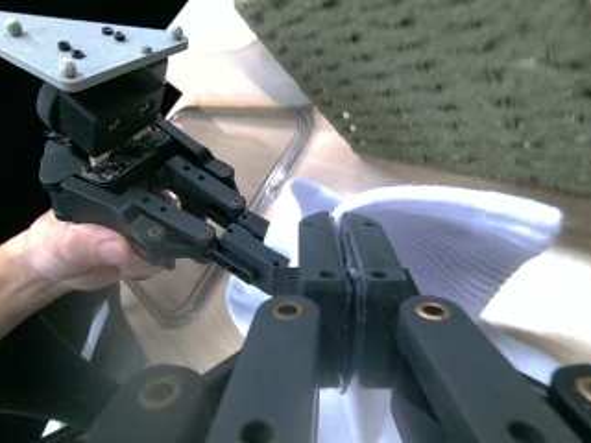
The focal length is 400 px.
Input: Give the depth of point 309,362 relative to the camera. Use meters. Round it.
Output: ~0.06 m
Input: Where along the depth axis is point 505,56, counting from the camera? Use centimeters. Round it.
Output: ~12 cm
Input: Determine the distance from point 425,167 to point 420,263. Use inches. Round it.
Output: ~4 in
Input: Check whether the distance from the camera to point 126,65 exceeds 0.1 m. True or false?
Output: True
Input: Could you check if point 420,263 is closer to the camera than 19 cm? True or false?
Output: True
